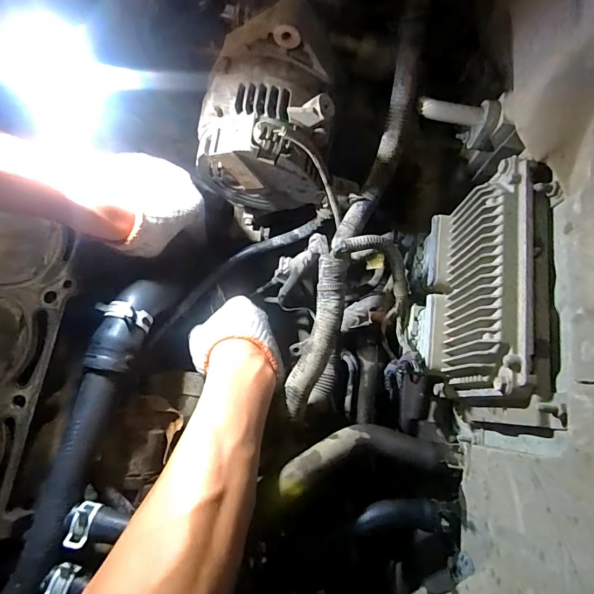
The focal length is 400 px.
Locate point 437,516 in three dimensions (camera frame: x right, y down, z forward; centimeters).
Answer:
(12.3, 19.3, 35.4)

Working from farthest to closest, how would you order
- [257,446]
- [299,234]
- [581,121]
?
[299,234] → [257,446] → [581,121]

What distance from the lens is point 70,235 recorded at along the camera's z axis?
1.232 ft

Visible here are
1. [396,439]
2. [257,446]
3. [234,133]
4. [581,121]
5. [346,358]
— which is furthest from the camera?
[346,358]

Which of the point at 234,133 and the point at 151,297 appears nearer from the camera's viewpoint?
the point at 234,133

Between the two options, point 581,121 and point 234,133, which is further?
point 234,133

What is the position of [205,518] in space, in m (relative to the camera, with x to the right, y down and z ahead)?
(-0.055, 0.133, 0.242)

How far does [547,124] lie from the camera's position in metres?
0.257

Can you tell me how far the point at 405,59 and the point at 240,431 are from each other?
338 millimetres

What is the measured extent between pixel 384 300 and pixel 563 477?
9.27 inches

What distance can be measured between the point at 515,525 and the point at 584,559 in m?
0.060

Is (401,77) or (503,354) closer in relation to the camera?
(503,354)

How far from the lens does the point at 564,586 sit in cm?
21.0

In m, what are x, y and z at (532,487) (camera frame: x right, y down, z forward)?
(0.141, 0.114, 0.242)

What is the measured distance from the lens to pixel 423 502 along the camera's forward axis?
362 mm

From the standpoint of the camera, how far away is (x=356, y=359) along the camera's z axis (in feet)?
2.138

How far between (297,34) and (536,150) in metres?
0.206

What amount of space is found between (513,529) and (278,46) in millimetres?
398

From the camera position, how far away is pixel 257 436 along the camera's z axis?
0.316 m

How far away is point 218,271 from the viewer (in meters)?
0.482

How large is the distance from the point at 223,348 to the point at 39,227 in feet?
0.686

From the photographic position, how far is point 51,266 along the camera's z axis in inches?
14.62

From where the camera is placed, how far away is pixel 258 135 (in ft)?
1.080
